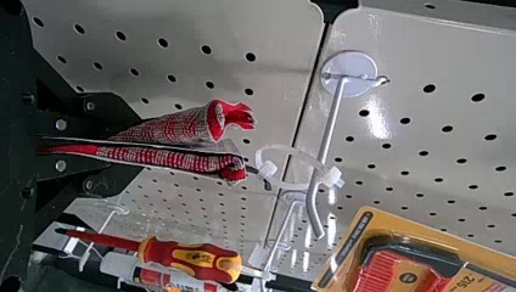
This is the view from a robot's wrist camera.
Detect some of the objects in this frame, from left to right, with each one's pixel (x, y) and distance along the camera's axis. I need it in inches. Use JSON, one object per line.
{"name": "red yellow screwdriver", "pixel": [205, 262], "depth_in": 9.4}
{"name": "metal pegboard hook", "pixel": [292, 198], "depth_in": 11.7}
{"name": "metal pegboard hook", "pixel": [297, 197], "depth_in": 11.6}
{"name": "metal pegboard hook", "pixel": [352, 73], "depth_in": 6.2}
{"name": "yellow packaged tool", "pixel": [381, 251], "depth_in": 8.6}

